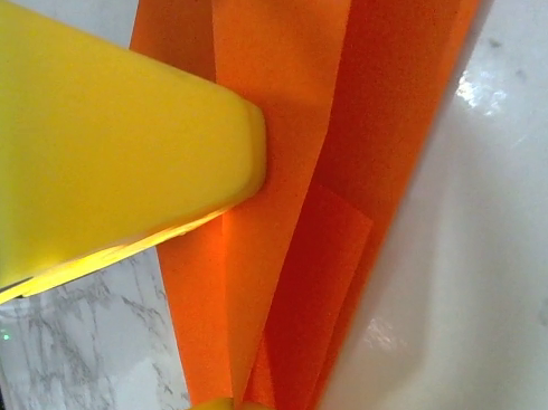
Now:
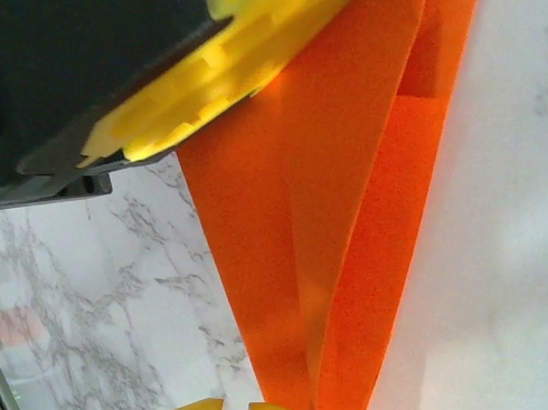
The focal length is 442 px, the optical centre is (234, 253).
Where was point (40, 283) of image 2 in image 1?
hidden
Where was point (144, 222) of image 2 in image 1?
hidden
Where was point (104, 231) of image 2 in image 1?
hidden
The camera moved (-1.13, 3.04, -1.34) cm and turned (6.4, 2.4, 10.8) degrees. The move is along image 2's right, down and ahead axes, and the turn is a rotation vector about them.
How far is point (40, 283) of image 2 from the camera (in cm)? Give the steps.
Same point in image 1: hidden, so can't triangulate
Depth by eye ≈ 25.8 cm
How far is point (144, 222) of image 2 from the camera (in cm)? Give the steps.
Same point in image 1: hidden, so can't triangulate
Depth by eye ≈ 16.4 cm
